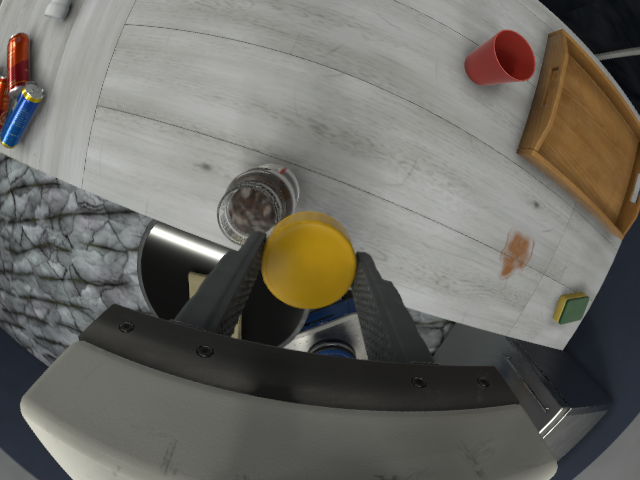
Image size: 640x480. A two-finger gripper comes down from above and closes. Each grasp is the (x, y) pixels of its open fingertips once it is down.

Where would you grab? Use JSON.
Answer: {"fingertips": [[553, 322], [565, 290]]}

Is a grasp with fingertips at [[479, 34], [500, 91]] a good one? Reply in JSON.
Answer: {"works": true}

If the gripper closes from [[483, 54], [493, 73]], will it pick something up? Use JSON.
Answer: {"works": false, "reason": "too_narrow"}

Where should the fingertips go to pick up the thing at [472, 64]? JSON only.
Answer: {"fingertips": [[476, 38], [500, 90]]}

